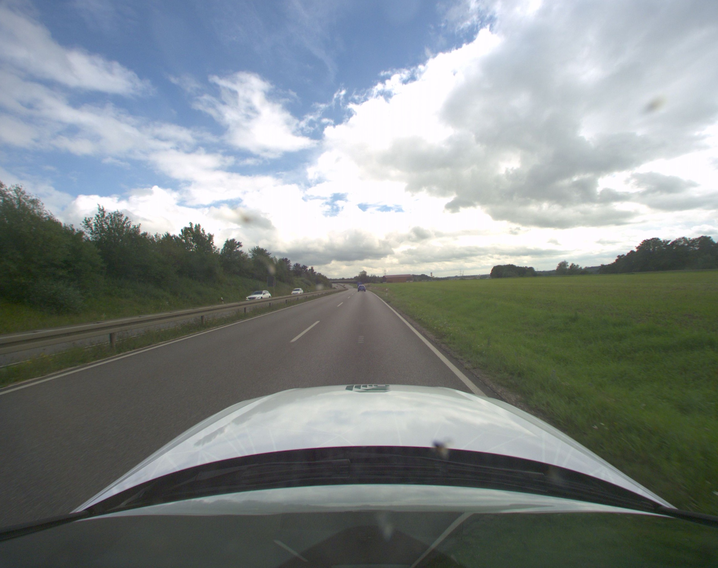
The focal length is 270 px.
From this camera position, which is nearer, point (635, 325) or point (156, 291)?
point (635, 325)

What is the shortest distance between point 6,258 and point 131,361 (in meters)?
19.3

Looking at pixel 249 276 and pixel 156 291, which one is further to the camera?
pixel 249 276

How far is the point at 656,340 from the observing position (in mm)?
5456

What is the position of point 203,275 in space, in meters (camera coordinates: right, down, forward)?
(-23.64, -1.01, 39.53)

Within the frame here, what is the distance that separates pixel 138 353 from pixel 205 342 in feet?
4.83

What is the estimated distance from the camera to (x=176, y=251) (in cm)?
3553

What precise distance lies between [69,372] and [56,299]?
19.7m

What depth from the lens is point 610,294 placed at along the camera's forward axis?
50.8 ft

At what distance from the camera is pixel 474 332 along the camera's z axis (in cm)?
807

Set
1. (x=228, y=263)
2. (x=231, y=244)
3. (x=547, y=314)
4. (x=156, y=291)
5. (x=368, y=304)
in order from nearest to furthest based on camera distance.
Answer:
1. (x=547, y=314)
2. (x=368, y=304)
3. (x=156, y=291)
4. (x=231, y=244)
5. (x=228, y=263)

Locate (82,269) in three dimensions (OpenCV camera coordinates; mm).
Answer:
(-21493, -941, 20540)

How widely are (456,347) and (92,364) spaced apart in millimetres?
7891

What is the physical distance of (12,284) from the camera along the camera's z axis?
1614 centimetres

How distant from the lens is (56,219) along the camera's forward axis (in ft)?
59.5

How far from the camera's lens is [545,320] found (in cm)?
889

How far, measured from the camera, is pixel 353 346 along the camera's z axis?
668 centimetres

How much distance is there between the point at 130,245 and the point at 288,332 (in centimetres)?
2734

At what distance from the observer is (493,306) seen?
1315 centimetres

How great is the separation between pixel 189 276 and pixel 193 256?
12.4 feet

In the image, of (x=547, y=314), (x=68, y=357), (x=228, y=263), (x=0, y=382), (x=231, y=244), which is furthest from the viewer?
(x=228, y=263)

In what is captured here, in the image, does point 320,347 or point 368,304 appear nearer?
point 320,347

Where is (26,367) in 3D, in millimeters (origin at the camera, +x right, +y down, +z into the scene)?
(-6887, 1704, 5482)
